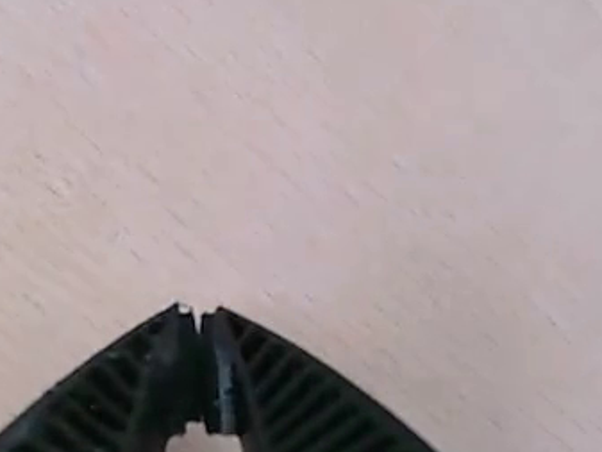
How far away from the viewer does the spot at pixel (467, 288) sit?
174 millimetres

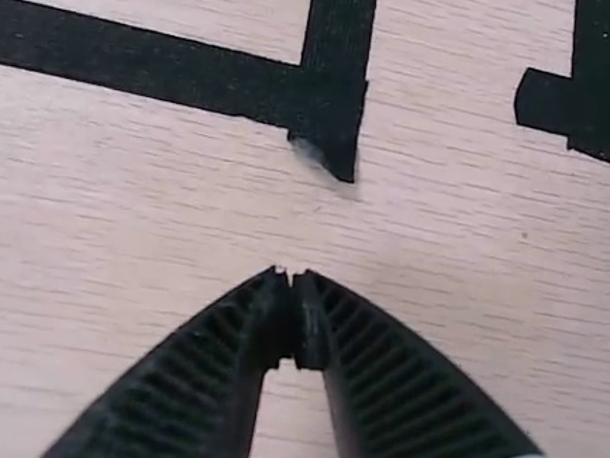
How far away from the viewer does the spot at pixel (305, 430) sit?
156 millimetres

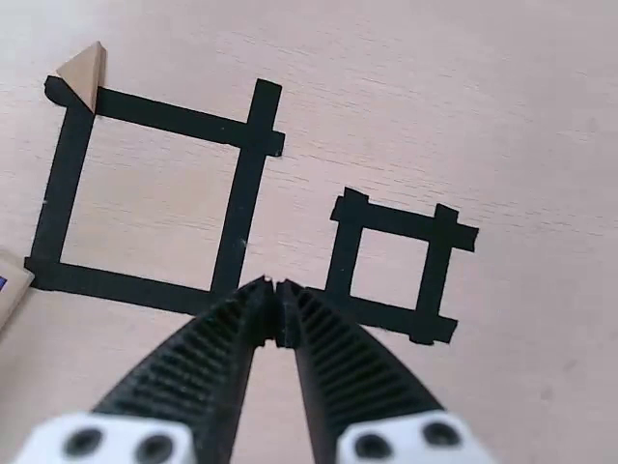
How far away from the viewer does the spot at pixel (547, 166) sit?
335 millimetres

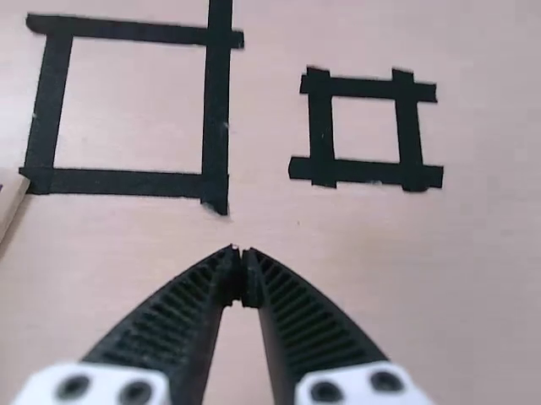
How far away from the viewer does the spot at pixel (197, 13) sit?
294 millimetres

